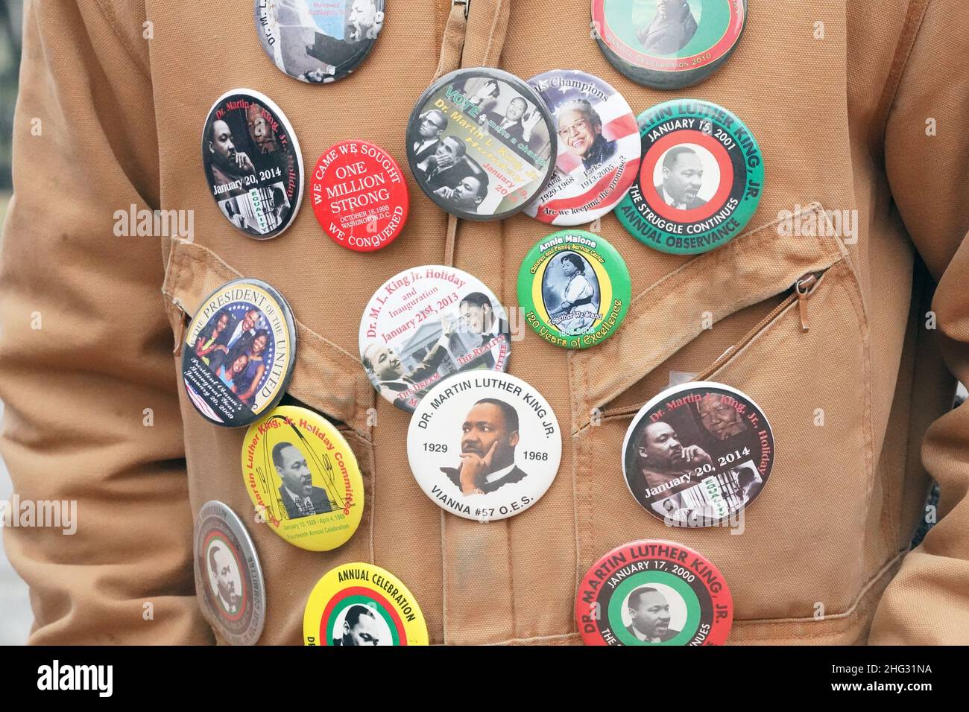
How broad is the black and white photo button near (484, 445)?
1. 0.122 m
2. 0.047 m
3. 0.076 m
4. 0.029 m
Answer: 3.
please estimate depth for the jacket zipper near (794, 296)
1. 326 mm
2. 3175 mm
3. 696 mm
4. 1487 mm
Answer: 3.
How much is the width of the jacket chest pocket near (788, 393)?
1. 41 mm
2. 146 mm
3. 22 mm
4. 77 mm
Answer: 2.
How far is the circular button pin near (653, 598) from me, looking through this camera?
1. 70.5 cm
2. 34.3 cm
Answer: 1.
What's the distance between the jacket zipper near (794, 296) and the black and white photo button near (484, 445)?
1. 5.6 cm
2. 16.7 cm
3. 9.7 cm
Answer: 2.
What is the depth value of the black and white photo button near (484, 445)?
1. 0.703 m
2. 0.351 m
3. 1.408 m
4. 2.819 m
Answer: 1.
